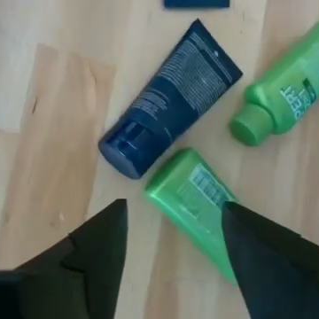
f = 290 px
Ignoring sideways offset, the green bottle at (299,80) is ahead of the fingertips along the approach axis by 8 centimeters.
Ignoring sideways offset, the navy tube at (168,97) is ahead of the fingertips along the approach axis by 5 centimeters.
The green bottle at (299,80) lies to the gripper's right.
